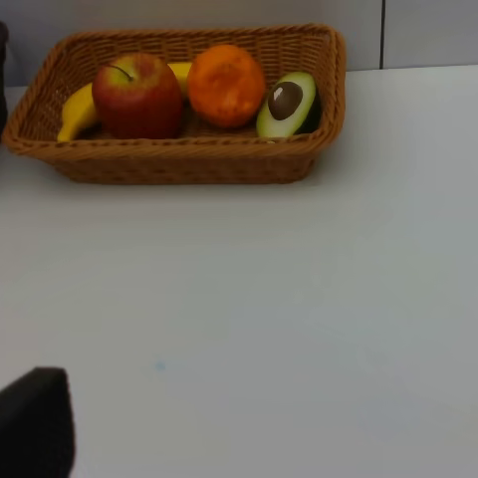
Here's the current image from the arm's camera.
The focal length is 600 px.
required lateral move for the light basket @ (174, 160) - Left
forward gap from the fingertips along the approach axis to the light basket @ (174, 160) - 401 mm
